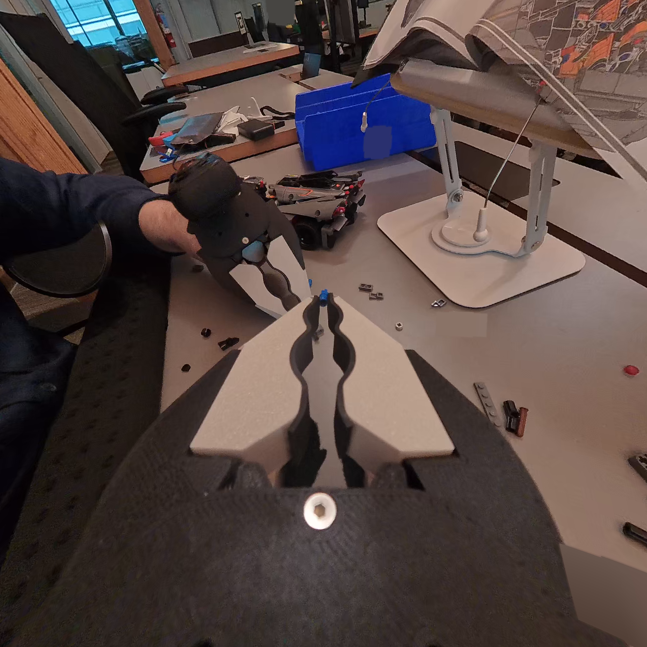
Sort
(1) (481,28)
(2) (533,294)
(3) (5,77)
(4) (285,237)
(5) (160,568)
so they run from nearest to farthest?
1. (5) (160,568)
2. (1) (481,28)
3. (4) (285,237)
4. (2) (533,294)
5. (3) (5,77)

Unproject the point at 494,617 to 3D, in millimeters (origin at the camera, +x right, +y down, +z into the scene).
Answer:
(24, 42, 38)

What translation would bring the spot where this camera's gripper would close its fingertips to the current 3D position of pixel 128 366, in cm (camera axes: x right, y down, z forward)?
(-20.7, 6.0, 13.4)

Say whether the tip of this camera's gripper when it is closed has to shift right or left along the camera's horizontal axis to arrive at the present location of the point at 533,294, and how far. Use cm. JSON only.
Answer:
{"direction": "right", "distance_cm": 22.5}

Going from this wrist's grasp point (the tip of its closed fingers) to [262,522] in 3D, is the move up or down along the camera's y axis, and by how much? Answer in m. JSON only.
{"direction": "down", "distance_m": 0.050}

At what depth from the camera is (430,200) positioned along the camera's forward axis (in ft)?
1.44

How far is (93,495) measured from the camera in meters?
0.21

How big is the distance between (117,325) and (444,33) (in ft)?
1.43

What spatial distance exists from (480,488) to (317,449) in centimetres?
18.6

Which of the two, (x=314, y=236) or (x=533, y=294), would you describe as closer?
(x=533, y=294)

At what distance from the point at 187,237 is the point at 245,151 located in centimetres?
53.8

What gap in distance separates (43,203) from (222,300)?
231 mm

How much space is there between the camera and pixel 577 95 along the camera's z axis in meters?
0.15

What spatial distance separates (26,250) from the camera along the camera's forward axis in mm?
329

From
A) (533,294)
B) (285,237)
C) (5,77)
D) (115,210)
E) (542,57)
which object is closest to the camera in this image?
(542,57)

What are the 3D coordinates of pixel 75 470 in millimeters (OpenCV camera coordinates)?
(-204, 121, 223)

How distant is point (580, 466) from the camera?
0.624 feet

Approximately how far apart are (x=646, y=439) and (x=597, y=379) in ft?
0.16

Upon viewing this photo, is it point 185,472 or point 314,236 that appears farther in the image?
point 314,236

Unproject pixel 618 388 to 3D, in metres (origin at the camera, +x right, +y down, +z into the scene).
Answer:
(0.238, 0.052, 0.219)

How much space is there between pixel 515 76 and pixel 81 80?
1659 millimetres

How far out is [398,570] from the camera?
0.140 ft

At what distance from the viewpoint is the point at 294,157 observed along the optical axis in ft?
2.17

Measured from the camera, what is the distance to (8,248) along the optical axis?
1.032ft

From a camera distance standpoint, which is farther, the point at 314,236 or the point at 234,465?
the point at 314,236

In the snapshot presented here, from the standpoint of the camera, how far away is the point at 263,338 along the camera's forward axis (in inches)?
3.89

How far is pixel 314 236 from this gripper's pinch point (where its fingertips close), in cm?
25.1
